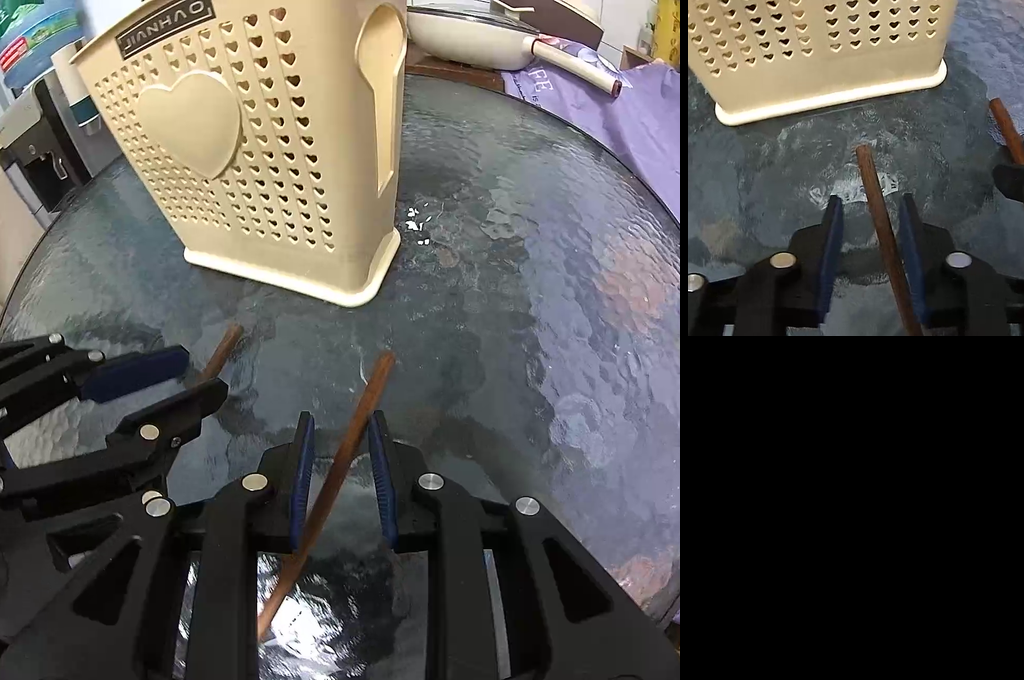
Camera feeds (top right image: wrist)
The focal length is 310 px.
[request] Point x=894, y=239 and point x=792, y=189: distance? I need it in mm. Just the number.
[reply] 52
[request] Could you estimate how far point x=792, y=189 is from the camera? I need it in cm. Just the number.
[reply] 14.2
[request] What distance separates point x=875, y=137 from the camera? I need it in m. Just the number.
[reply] 0.151
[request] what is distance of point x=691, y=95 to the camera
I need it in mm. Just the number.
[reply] 173
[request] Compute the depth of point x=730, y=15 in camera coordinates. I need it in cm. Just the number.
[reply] 10.1
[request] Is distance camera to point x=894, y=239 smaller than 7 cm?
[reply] Nope
